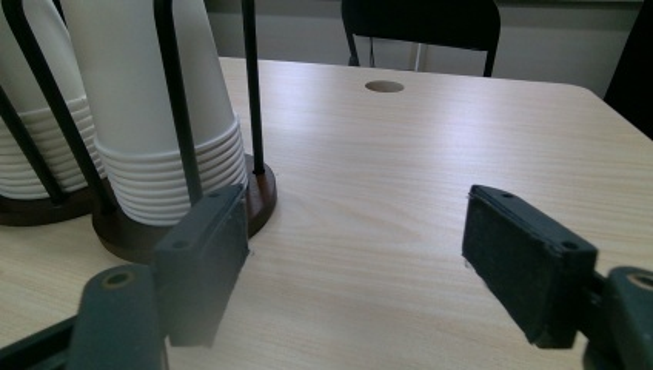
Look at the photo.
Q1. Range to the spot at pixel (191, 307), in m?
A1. Depth: 0.072 m.

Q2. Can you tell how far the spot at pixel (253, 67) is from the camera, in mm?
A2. 192 mm or so.

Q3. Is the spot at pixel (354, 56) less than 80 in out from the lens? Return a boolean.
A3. True

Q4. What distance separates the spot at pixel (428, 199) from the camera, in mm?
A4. Estimated at 222 mm.

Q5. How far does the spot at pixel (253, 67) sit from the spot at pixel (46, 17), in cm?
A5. 11.5 cm or so.

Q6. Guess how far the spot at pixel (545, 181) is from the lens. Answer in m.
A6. Estimated at 0.240 m.

